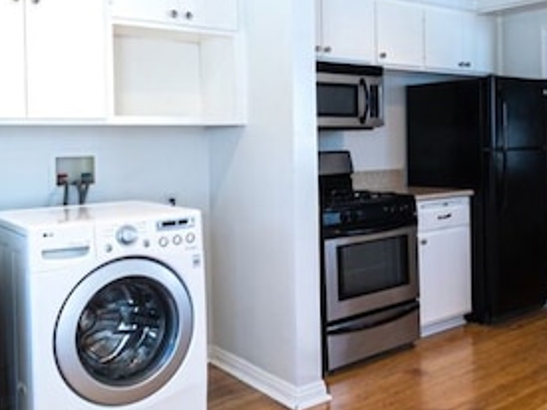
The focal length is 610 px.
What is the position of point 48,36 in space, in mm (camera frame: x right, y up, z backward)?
(-954, 722, -2599)

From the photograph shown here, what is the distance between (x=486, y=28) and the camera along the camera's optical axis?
4561 mm

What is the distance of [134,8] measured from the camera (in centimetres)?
279

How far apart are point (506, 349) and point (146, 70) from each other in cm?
264

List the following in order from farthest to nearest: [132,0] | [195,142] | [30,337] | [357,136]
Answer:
[357,136] → [195,142] → [132,0] → [30,337]

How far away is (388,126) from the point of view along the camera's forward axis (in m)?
4.43

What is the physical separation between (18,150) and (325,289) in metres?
1.67

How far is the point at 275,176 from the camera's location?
9.80ft

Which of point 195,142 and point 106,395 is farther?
point 195,142

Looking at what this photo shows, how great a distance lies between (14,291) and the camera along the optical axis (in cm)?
242

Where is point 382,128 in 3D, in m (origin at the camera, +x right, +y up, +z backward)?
(0.80, 0.57, -4.38)

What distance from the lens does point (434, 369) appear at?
11.2 ft

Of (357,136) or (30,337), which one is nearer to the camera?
(30,337)

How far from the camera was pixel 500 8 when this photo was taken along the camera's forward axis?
4298mm

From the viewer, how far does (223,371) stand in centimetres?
351

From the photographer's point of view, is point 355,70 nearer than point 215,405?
No

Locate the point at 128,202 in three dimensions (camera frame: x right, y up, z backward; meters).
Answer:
(-0.72, 0.03, -3.10)

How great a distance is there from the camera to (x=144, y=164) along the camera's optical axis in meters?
3.32

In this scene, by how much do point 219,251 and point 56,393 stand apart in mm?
1350

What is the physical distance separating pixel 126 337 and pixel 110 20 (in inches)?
54.4

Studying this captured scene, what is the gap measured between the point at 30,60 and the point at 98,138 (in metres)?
0.66

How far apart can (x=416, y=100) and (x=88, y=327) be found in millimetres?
2875

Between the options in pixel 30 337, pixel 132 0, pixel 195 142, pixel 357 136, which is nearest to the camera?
pixel 30 337
